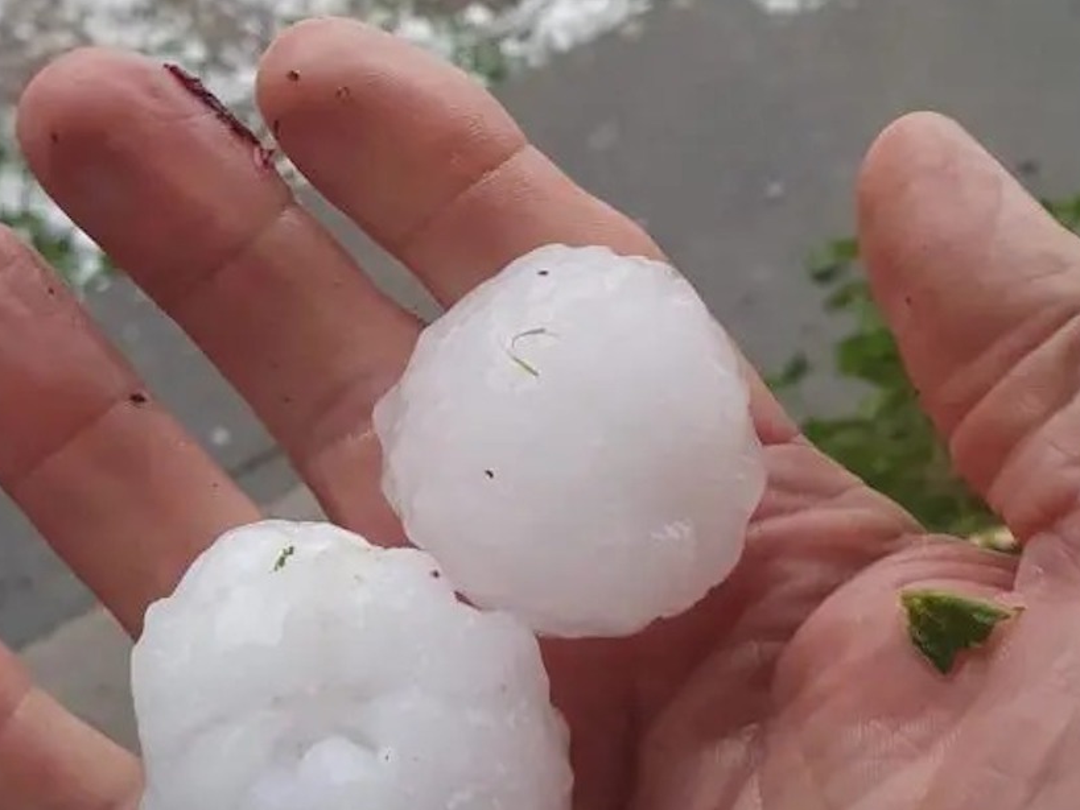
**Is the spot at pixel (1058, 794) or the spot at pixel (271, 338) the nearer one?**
The spot at pixel (1058, 794)

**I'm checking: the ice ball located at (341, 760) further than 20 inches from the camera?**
Nope

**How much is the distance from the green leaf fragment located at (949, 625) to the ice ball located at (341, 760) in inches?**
2.6 inches

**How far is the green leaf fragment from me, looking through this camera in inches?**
12.9 inches

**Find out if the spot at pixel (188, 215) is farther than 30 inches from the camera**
Nope

